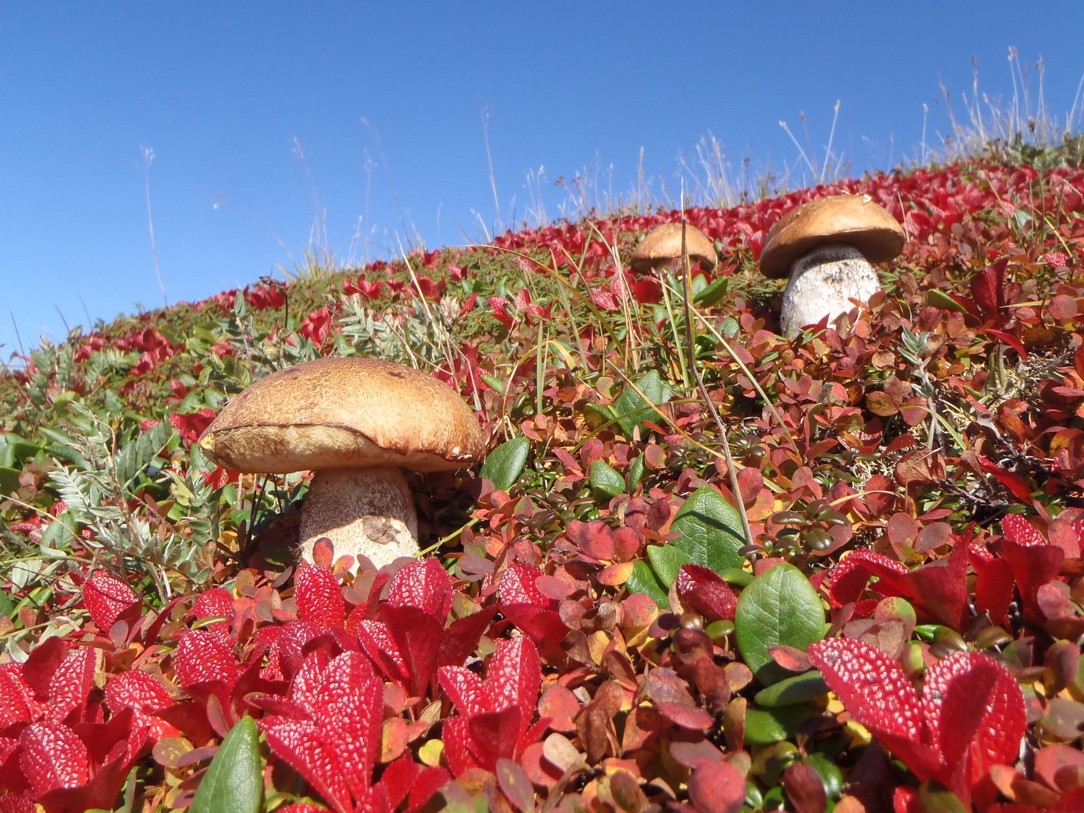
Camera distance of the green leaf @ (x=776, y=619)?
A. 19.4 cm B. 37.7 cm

A

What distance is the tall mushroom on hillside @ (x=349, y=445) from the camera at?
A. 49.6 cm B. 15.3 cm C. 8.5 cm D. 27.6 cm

D

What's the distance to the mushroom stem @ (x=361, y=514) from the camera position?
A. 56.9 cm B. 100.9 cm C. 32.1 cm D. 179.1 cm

C

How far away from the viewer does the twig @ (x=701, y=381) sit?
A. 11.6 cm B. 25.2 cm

B

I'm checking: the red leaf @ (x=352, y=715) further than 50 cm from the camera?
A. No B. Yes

A

